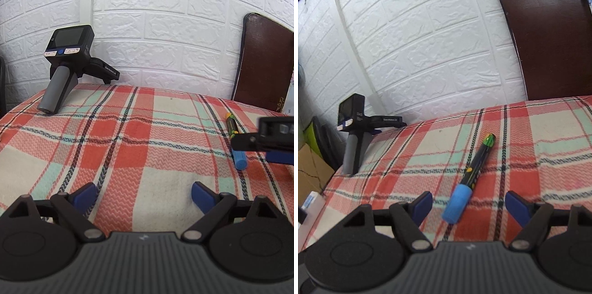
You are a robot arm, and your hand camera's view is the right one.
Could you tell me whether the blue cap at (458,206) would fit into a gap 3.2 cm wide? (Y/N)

Y

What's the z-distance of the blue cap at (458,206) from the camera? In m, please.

Somewhere near 0.158 m.

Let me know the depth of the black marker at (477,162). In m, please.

0.195 m.

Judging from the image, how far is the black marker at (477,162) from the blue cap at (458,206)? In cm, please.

About 5.9 cm.

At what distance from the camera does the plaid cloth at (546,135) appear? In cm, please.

That's 21.2 cm.

